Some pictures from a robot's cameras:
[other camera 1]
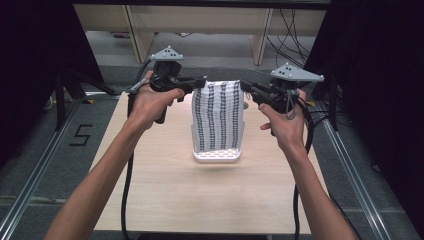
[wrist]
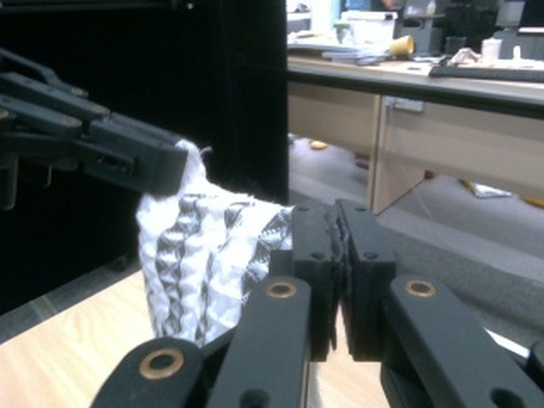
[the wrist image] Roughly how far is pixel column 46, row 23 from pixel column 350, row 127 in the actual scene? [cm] Going straight from pixel column 46, row 23 to pixel column 350, row 127 covers 121.0 cm.
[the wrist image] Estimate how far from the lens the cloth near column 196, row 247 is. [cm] The camera's distance to the cloth near column 196, row 247 comes out to 14.8 cm.
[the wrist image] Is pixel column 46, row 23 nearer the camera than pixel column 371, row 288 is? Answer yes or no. no
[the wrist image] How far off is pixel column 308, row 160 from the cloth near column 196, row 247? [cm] The vector from the cloth near column 196, row 247 to pixel column 308, row 160 has a length of 231.7 cm.
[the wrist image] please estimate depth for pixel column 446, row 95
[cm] The estimated depth of pixel column 446, row 95 from the camera is 95.5 cm.
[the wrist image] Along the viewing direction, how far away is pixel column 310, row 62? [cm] The camera's distance to pixel column 310, row 62 comes out to 166.1 cm.
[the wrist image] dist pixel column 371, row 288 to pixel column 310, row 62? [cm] The direct distance between pixel column 371, row 288 and pixel column 310, row 62 works out to 172.4 cm.
